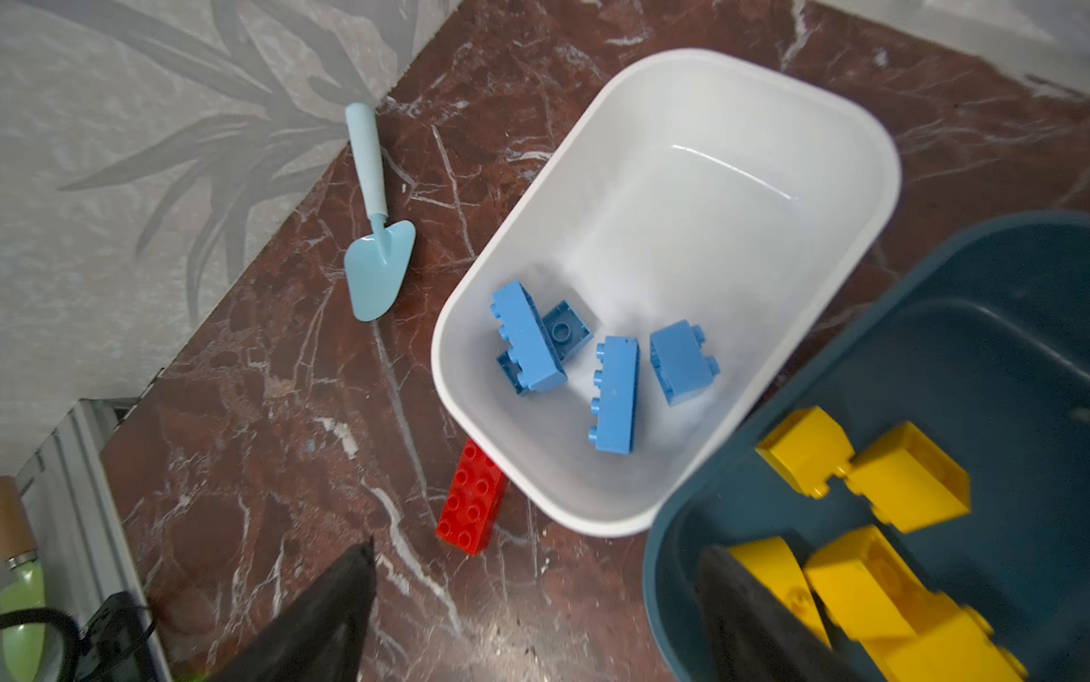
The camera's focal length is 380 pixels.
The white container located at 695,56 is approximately 6.4 in in width.
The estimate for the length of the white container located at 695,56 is 9.6 in.
